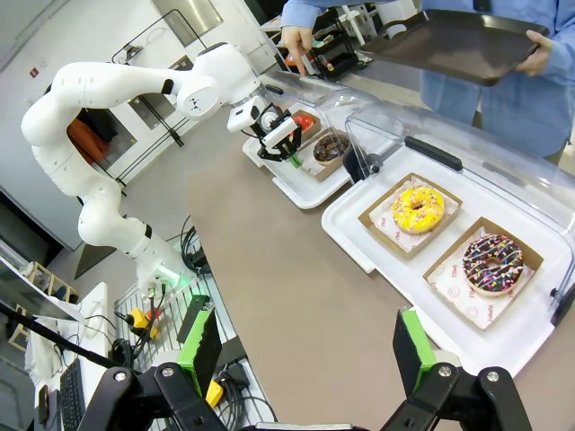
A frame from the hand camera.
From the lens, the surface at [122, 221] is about 0.87 m away.
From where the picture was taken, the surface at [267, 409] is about 0.61 m away.
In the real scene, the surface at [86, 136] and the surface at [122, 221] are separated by 3.30 m, point to point.
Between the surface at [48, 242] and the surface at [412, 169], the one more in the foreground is the surface at [412, 169].
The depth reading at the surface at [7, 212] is 3.35 m.
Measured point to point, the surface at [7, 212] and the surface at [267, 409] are 4.76 m apart.
